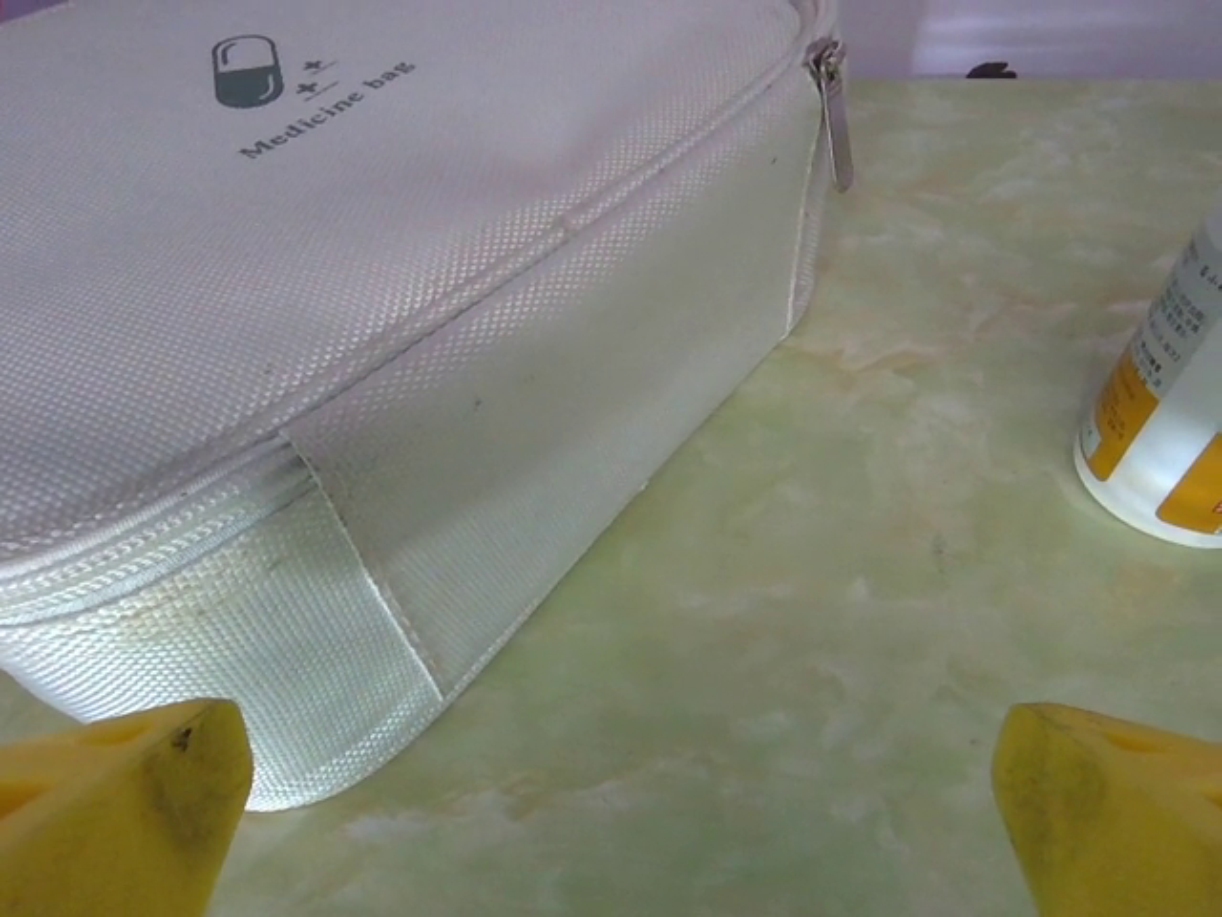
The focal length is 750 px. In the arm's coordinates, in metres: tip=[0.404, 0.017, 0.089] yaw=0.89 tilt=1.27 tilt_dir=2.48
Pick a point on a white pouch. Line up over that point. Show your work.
White pouch: pixel (379, 285)
Going straight down, the gripper lands at: (640, 867)
Gap right in the image ~ -0.041 m
Gap up in the image ~ 0.067 m
Image right, in the arm's axes = (cos(yaw), sin(yaw)) = (cos(0.89), sin(0.89)) = (0.629, 0.777)
Image up, in the arm's axes = (-sin(yaw), cos(yaw)) = (-0.777, 0.629)
Move = gap right * image right + gap up * image up = -0.041 * (0.629, 0.777) + 0.067 * (-0.777, 0.629) = (-0.078, 0.010) m
Target = tip + move = (0.404, 0.017) + (-0.078, 0.010) = (0.326, 0.027) m
Length of the move = sqrt((-0.078)**2 + 0.010**2) = 0.079 m
Lined up before moving (within 0.02 m)? 0.079 >= 0.02, so no
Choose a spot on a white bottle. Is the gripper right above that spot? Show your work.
White bottle: pixel (1148, 444)
Going straight down, the gripper lands at: (640, 867)
Gap right in the image ~ 0.125 m
Gap up in the image ~ 0.086 m
Image right, in the arm's axes = (cos(yaw), sin(yaw)) = (cos(0.89), sin(0.89)) = (0.629, 0.777)
Image up, in the arm's axes = (-sin(yaw), cos(yaw)) = (-0.777, 0.629)
Move = gap right * image right + gap up * image up = 0.125 * (0.629, 0.777) + 0.086 * (-0.777, 0.629) = (0.012, 0.151) m
Target = tip + move = (0.404, 0.017) + (0.012, 0.151) = (0.416, 0.168) m
Length of the move = sqrt(0.012**2 + 0.151**2) = 0.151 m
Lined up (within 0.02 m)? 0.151 >= 0.02, so no
